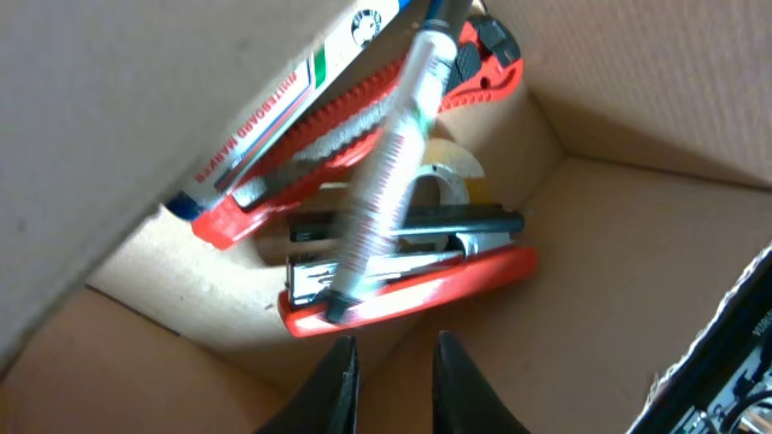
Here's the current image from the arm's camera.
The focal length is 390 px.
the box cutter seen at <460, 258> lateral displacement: Right: 28 mm.
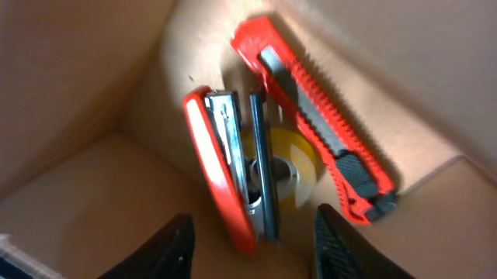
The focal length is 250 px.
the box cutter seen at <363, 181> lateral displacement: Right: 71 mm.
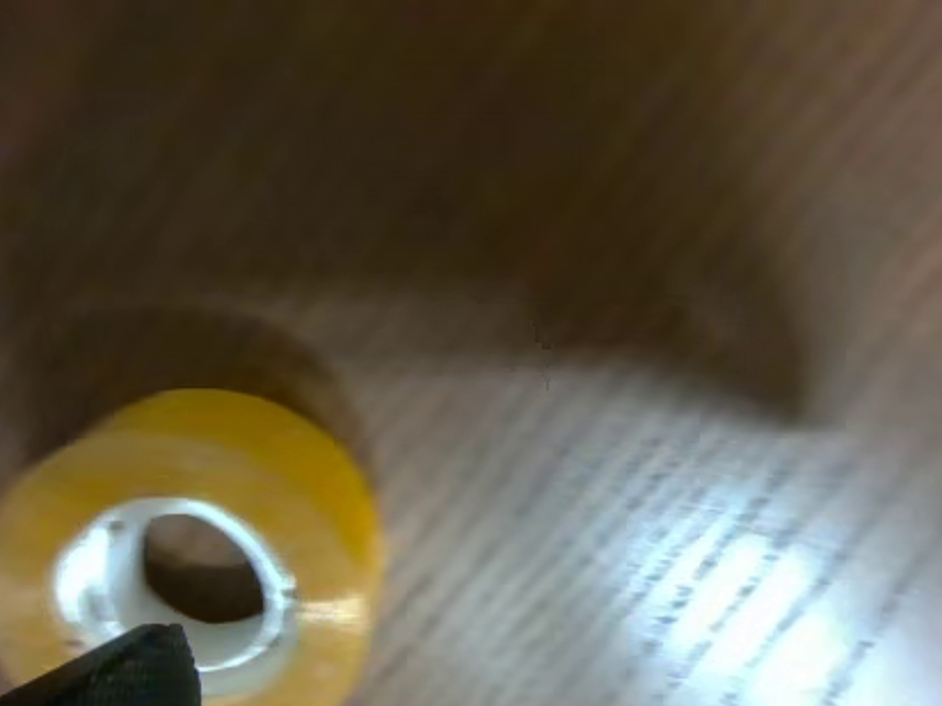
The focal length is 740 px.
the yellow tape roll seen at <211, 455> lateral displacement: Left: 45 mm.
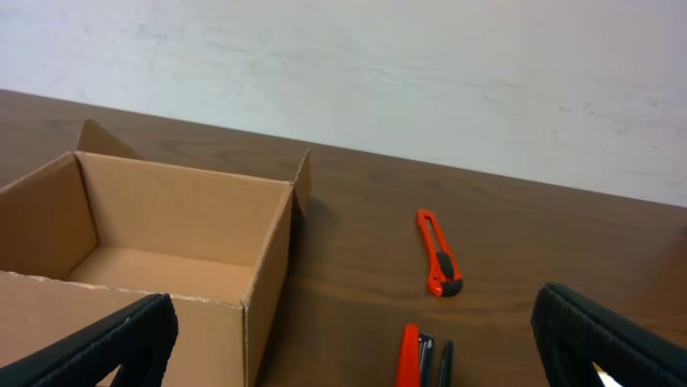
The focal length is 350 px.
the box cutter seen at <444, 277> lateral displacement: Right: 105 mm.
